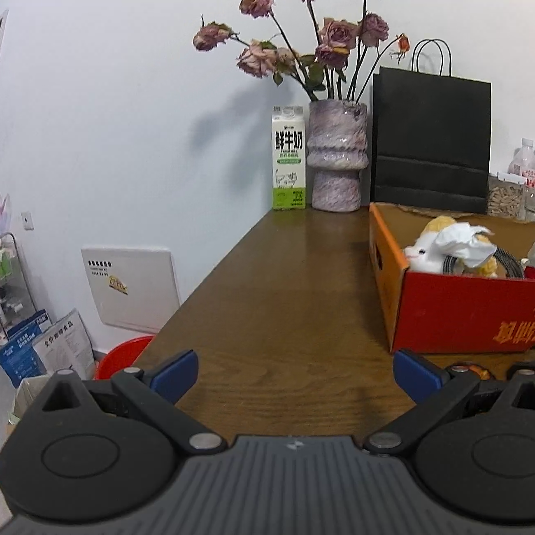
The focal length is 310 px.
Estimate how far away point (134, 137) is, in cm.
75.6
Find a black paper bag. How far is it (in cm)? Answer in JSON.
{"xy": [431, 144], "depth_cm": 55.4}
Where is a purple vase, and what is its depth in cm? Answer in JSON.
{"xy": [337, 159], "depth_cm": 58.9}
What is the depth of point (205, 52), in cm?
63.0
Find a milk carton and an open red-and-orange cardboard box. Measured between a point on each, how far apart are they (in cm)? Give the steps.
Milk carton: pixel (289, 159), depth ≈ 63.0 cm
Open red-and-orange cardboard box: pixel (484, 317), depth ≈ 19.8 cm
Offset across the image ≈ 32.2 cm
Depth offset = 63.0 - 19.8 = 43.2 cm
Straight-line distance = √(offset across the image² + depth offset²) = √(32.2² + 43.2²) = 53.9 cm
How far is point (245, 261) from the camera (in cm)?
40.5
